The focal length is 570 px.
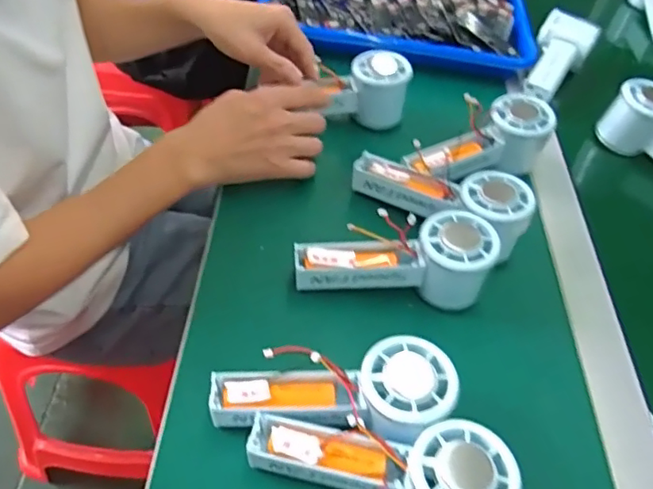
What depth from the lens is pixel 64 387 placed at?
1145 mm

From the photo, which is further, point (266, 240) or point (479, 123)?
point (479, 123)

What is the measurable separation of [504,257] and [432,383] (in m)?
0.18

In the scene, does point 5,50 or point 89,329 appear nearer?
point 5,50

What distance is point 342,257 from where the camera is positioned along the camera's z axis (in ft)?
1.45

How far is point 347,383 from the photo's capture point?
366mm

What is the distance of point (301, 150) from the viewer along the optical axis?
50.8cm

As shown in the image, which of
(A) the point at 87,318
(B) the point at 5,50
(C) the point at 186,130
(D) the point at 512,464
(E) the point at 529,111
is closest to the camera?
(D) the point at 512,464

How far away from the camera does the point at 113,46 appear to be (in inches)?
24.94

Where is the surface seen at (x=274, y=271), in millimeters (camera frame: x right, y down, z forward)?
(-44, 22, 474)

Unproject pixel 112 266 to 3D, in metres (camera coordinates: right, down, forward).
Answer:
(-0.243, 0.025, 0.633)

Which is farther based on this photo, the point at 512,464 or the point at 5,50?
the point at 5,50

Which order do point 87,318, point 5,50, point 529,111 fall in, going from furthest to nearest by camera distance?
point 87,318
point 529,111
point 5,50

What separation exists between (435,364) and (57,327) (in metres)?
0.45

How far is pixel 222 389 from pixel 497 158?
34.3 cm

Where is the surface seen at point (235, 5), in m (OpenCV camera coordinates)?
(-0.088, -0.230, 0.547)

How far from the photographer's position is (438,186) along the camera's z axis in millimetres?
499

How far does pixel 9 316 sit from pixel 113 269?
0.646 ft

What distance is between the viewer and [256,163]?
0.50 m

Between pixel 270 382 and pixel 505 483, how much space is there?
0.485 feet

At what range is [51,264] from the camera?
438 millimetres

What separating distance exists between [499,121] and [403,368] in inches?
11.65

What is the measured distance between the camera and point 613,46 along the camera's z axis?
3.017 feet
